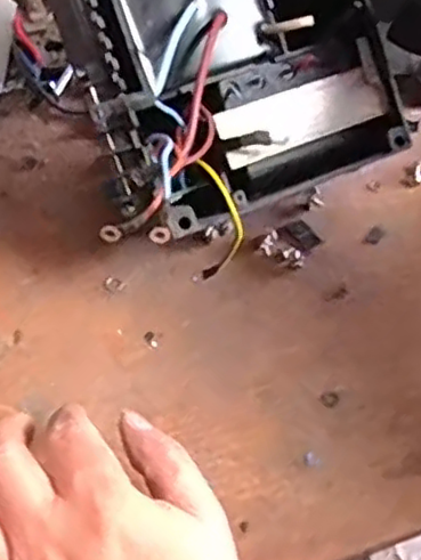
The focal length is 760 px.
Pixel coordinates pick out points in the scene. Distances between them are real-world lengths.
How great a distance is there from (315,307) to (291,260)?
2.9 cm

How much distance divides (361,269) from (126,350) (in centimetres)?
13.1

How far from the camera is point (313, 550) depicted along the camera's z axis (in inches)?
12.88

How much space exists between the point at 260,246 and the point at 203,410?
98 mm

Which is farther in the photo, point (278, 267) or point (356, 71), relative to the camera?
point (278, 267)

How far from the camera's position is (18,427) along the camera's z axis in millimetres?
305

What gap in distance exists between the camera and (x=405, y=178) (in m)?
0.445

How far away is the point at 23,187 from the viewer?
0.436 m

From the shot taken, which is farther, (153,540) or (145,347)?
(145,347)

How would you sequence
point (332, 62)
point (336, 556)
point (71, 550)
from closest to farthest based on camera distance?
point (71, 550), point (336, 556), point (332, 62)

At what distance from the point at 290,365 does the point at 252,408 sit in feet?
0.097

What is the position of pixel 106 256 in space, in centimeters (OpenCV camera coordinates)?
(-5.6, -1.3, 40.6)

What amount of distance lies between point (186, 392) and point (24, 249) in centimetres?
12.2

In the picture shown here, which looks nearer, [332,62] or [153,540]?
[153,540]

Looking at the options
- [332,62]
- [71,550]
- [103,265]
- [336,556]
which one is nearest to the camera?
[71,550]

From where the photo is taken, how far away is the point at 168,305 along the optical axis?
1.284ft

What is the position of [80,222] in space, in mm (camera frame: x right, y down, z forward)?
(-73, -32, 419)

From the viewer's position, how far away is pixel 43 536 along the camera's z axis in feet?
0.885

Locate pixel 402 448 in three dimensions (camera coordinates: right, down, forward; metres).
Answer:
(0.086, 0.076, 0.355)

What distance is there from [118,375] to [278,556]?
0.358 feet

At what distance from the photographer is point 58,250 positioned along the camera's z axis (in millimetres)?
408

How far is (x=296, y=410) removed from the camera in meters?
0.366

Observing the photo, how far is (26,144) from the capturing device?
45.4cm
